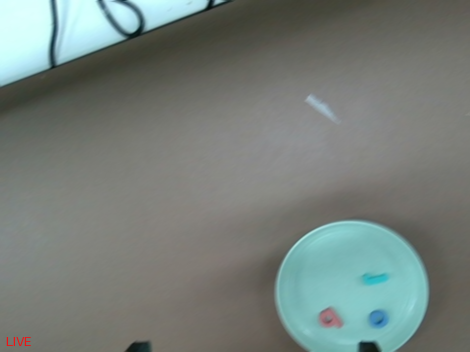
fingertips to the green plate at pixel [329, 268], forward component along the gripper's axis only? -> about 313 mm
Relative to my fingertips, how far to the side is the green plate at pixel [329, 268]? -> right: 80 mm
